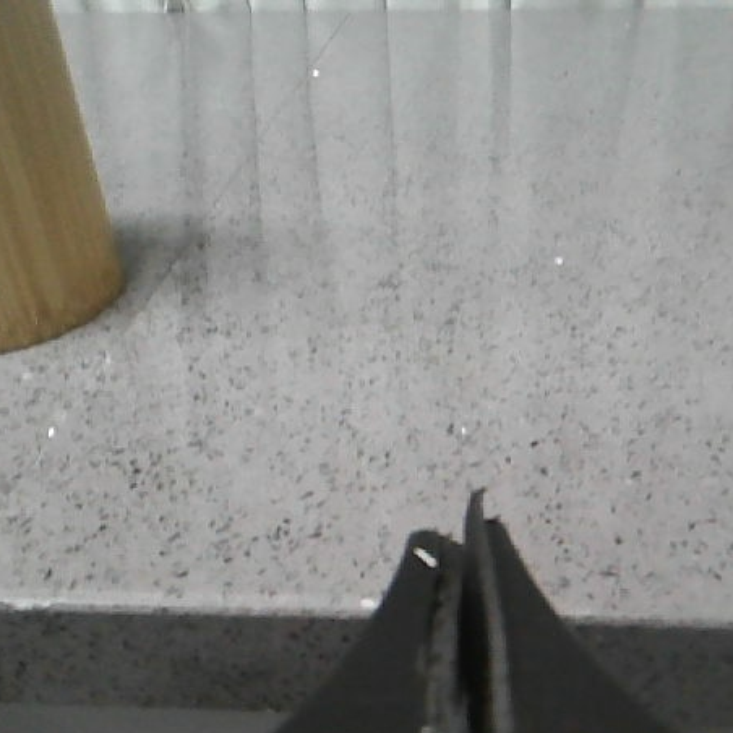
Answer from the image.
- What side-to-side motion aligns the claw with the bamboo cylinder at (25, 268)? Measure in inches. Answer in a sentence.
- Measured sideways from the fingers, the position of the bamboo cylinder at (25, 268) is 5 inches to the left.
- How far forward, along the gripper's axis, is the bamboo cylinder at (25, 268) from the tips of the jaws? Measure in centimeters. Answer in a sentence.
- To be level with the bamboo cylinder at (25, 268), the gripper must still advance 15 centimeters.
